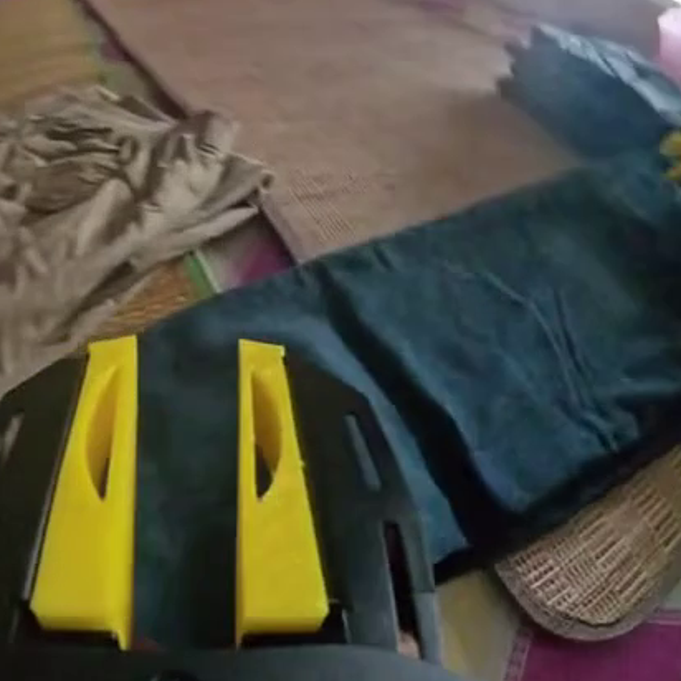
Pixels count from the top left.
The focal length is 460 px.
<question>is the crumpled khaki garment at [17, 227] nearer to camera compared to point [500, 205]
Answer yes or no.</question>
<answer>yes</answer>
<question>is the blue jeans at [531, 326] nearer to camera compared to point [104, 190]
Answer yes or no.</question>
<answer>no</answer>
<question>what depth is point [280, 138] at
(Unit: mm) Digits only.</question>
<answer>567</answer>
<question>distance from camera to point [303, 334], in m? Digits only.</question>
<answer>0.352</answer>
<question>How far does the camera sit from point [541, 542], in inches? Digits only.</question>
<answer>12.2</answer>
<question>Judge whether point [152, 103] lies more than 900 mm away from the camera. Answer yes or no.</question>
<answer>no</answer>
